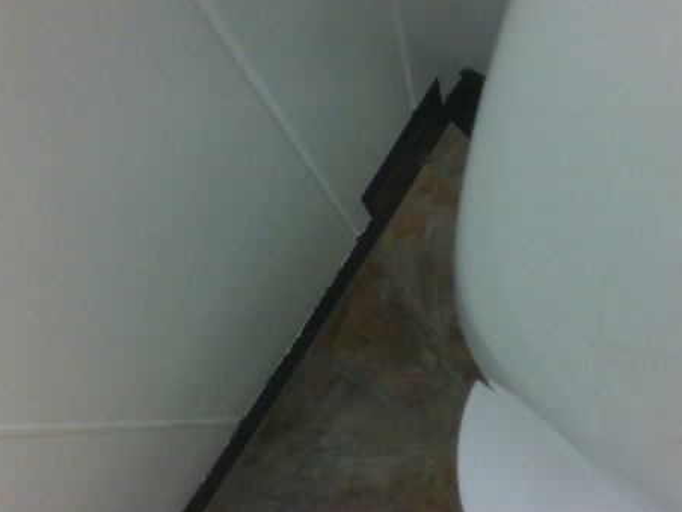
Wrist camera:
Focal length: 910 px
1. Checking: how far is the spot at <132, 458> from my camera right now? Answer in a sentence.
I'd say 20.9 inches.
2. What depth would a depth sensor at the camera report for the spot at <301, 416>? Tell me briefly.
About 30.4 inches.
3. Distance, the spot at <420, 97> to the spot at <132, 458>? Tell me briefly.
Close to 12.1 inches.
4. From where the camera stands, is the spot at <302, 358> or the spot at <420, 97> closer? Answer in a sentence.
Pretty sure it's the spot at <420, 97>.
5. What is the true 3D distance from the spot at <228, 6> to the spot at <302, 358>? Answer in a sentence.
I'd say 18.0 inches.
